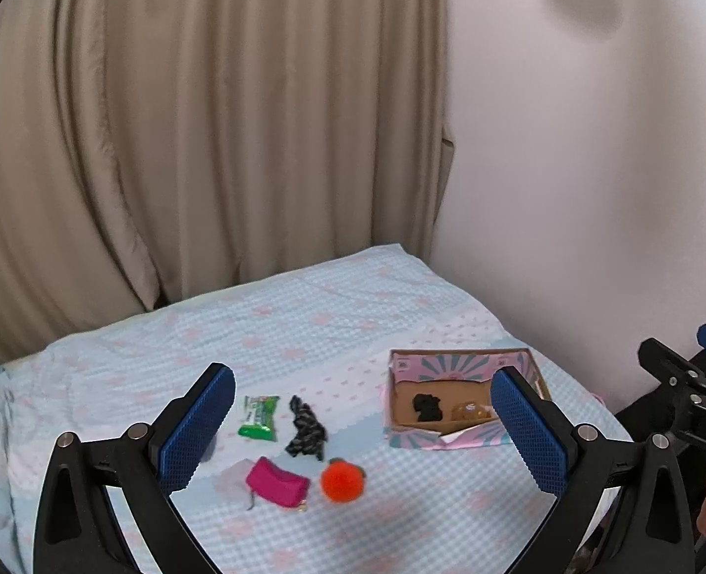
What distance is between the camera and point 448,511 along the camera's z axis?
15.14 inches

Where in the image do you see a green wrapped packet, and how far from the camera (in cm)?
(260,417), 56.5 cm

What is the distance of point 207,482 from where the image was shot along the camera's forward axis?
1.474 ft

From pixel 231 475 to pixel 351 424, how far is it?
0.262 m

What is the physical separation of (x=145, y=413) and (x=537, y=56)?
1.306m

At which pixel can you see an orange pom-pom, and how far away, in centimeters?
(343,480), 45.1 centimeters

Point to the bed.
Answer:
(364, 323)

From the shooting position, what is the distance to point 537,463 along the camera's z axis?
0.221 ft

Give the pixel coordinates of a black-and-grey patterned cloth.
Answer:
[305,428]

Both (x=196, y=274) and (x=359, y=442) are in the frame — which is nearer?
(x=359, y=442)

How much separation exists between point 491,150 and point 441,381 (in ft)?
2.223

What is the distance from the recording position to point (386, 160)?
1.012m

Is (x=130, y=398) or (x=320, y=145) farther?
(x=320, y=145)

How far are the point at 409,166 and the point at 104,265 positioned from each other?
1069 millimetres

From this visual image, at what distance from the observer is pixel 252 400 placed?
0.607 metres

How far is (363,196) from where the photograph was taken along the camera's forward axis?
1029mm

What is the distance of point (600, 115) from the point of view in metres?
0.434

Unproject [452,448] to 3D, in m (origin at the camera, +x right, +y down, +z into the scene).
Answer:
(0.183, 0.301, 0.490)

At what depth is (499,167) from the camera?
2.578 ft

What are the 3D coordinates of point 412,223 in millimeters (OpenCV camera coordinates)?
(235, -251, 1172)

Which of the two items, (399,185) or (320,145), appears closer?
(320,145)

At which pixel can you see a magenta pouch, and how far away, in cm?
[277,487], 42.7 cm
